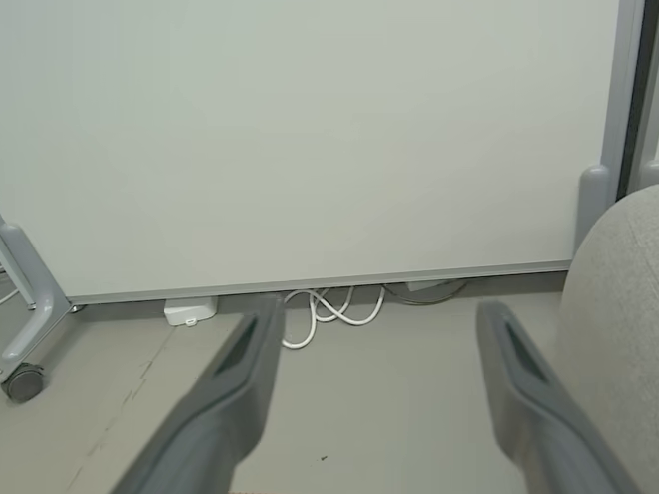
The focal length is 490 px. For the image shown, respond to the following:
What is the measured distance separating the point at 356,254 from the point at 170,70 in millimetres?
374

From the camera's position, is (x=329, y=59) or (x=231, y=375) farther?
(x=329, y=59)

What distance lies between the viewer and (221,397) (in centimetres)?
8.0

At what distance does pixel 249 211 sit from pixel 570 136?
487 millimetres

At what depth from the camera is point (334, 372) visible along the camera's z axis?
761 millimetres

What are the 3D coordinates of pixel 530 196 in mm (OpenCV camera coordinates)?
(297, -76, 705)

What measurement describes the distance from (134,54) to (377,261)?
452 mm

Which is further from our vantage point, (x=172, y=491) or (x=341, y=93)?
(x=341, y=93)

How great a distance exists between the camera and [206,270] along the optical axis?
0.88 meters

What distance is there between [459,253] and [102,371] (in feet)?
2.13

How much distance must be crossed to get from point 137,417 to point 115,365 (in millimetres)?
152

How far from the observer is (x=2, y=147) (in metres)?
0.81

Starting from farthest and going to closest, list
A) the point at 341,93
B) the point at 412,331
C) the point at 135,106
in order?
1. the point at 412,331
2. the point at 135,106
3. the point at 341,93

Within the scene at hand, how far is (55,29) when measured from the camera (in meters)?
0.69

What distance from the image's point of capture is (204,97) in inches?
27.86

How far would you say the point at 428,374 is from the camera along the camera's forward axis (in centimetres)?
71.6

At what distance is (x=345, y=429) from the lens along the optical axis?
2.180 ft

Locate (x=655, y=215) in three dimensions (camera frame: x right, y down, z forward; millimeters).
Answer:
(261, -27, 368)

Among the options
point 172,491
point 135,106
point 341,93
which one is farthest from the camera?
point 135,106

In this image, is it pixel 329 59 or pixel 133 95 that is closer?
pixel 329 59

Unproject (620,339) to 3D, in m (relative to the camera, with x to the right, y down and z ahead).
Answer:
(0.203, 0.064, 0.317)

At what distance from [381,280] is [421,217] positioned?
0.462 feet

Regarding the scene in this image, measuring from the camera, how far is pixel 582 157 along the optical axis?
66.1cm
